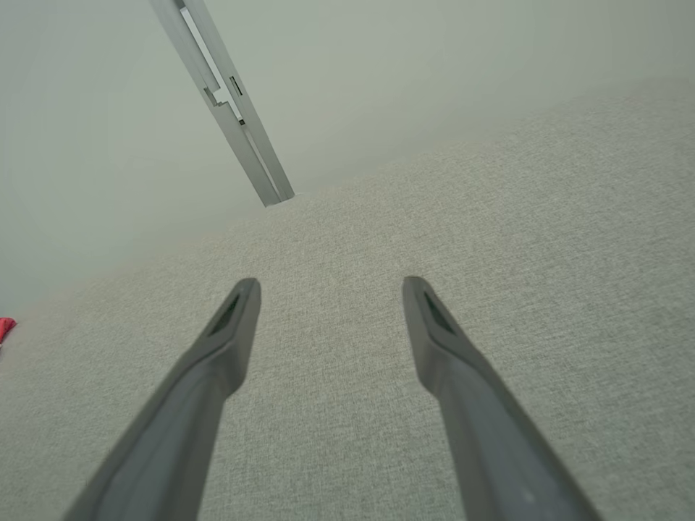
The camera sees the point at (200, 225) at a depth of 812 mm.
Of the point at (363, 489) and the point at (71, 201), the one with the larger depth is the point at (71, 201).
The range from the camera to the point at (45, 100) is 629 mm.
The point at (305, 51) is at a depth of 632 mm.
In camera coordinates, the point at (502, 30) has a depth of 639 mm.
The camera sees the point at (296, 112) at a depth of 692 mm.
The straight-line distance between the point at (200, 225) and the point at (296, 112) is 344 mm.
